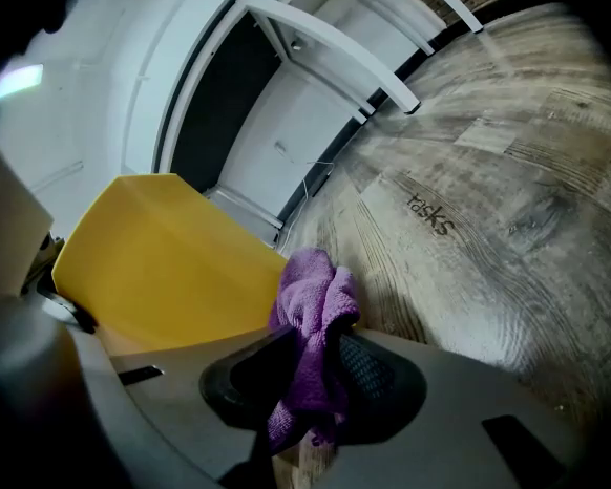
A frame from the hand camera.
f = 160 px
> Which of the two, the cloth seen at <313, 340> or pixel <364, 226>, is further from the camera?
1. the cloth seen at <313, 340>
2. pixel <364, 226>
2
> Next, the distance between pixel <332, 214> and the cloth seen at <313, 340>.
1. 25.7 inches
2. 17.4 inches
2
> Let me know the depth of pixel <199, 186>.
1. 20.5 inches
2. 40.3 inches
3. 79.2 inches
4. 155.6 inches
2
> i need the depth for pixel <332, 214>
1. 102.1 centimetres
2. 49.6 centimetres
2
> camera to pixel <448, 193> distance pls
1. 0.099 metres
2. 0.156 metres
2
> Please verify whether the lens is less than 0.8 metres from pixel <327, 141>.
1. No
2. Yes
1
